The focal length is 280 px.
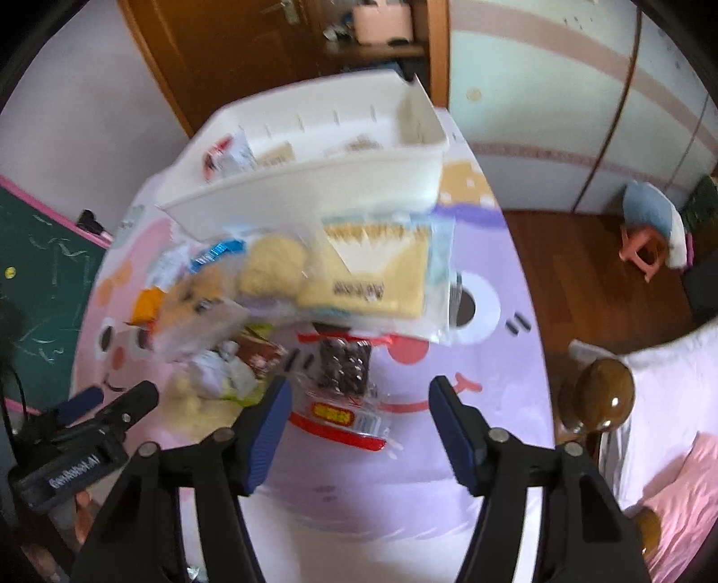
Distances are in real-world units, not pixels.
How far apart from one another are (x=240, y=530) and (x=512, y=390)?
206 mm

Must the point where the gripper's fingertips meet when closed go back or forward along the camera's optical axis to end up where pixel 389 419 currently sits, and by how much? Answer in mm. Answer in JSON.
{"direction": "forward", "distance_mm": 64}

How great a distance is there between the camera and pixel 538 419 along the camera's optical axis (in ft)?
0.562

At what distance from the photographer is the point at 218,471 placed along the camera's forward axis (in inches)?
2.32

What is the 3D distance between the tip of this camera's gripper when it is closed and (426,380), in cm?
9.0

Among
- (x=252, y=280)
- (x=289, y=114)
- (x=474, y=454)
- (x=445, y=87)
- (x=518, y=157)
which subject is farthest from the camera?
(x=518, y=157)

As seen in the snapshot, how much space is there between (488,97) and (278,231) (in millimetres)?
810

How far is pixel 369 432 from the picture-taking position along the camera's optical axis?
7.31 inches

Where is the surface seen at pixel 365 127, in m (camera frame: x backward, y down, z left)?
(-0.358, -0.280, -0.010)

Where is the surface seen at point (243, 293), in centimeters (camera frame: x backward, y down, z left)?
(-23.0, -1.4, 10.3)

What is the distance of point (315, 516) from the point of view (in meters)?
0.167

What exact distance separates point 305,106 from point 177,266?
303 mm

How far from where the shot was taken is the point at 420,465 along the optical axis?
0.175 meters

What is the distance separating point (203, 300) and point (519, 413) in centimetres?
25.8

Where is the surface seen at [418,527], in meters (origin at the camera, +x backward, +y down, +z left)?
(-0.153, 0.163, -0.044)

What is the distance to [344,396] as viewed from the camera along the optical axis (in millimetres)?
191

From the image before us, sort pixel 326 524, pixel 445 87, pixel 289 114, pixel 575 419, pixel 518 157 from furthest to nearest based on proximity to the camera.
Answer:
pixel 518 157 → pixel 445 87 → pixel 289 114 → pixel 575 419 → pixel 326 524

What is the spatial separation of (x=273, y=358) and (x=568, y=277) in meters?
1.195

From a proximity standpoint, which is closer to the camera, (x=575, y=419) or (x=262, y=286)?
(x=262, y=286)

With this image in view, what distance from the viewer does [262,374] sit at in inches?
7.42

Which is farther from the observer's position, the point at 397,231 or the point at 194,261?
the point at 194,261

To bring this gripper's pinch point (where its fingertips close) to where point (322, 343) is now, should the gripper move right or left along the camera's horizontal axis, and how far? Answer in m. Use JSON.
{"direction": "left", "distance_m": 0.028}

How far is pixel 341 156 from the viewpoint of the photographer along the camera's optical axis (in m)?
0.194

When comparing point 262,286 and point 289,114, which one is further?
point 289,114

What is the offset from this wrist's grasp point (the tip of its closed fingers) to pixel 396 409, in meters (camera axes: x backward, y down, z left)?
(-0.066, 0.039, -0.026)

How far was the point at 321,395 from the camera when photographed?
193 mm

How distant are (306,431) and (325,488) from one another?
4.9cm
